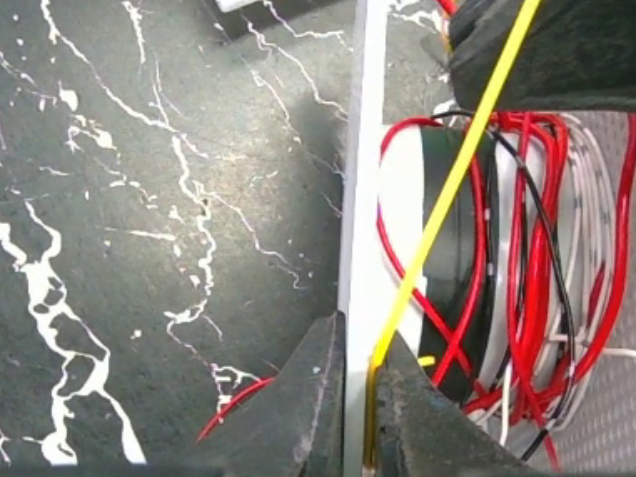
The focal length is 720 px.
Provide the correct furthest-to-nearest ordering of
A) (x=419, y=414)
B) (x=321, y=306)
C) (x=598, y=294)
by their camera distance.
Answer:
(x=321, y=306)
(x=598, y=294)
(x=419, y=414)

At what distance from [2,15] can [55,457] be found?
0.599 ft

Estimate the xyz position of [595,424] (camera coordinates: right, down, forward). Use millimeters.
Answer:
(63, 42, 157)

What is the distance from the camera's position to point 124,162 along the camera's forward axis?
1.012 ft

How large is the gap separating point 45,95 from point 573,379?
243 millimetres

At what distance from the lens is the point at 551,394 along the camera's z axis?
16.7 cm

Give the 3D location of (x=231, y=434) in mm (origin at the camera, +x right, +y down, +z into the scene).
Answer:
(-11, 24, 90)

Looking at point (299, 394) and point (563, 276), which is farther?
point (563, 276)

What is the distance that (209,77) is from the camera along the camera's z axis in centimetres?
31.6

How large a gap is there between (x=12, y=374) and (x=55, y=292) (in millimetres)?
36

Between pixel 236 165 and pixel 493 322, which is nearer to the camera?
pixel 493 322

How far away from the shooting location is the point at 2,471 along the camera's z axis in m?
0.04

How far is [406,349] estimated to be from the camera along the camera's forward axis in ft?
0.41

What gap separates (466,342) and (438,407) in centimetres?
7.9

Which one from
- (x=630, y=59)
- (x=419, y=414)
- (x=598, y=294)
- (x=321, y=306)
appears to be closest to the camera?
(x=419, y=414)

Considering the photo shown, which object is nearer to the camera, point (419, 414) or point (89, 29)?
point (419, 414)

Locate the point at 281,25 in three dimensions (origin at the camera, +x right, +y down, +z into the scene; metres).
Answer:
(-0.015, -0.093, 0.321)

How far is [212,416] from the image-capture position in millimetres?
303

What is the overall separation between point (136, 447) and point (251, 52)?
174 mm

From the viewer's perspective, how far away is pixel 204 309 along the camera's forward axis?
0.31m

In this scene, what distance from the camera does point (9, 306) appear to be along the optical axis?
29.9 centimetres

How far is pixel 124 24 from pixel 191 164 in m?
0.07

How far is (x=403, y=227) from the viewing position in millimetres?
174
